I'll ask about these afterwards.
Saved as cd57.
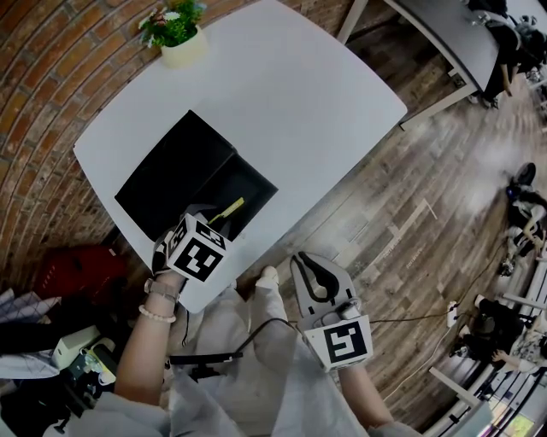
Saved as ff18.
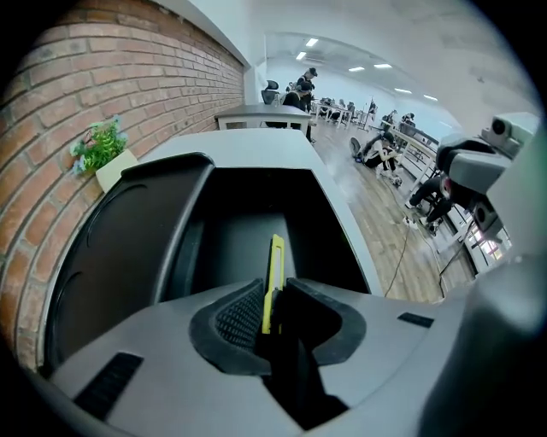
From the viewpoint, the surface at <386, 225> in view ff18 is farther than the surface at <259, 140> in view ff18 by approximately 75.8 cm.
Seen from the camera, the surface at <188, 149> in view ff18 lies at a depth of 34.6 cm.
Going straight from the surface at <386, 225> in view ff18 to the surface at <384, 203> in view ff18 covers 41.0 cm.
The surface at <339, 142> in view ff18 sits 276.5 cm from the camera.
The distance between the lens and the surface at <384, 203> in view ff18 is 137.6 cm.
